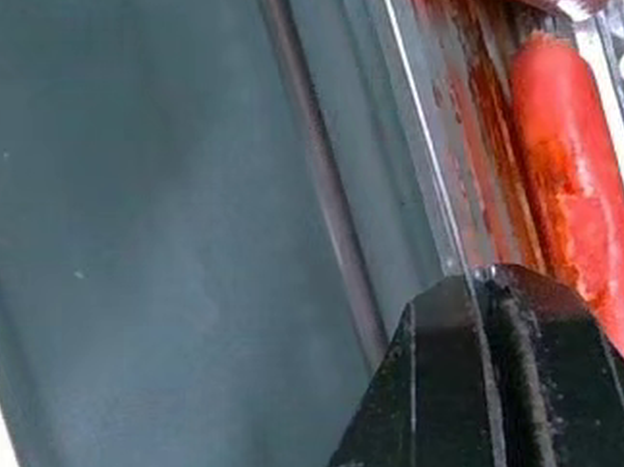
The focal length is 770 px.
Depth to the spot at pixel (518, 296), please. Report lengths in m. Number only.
0.079
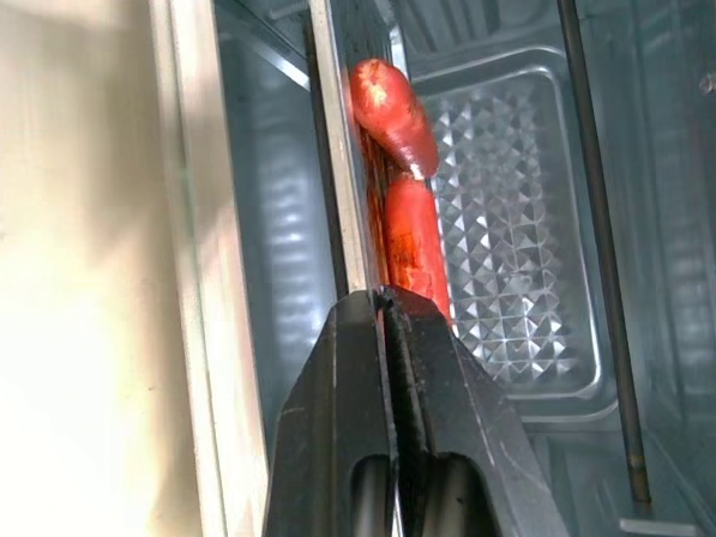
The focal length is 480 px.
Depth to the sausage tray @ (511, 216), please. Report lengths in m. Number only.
0.388
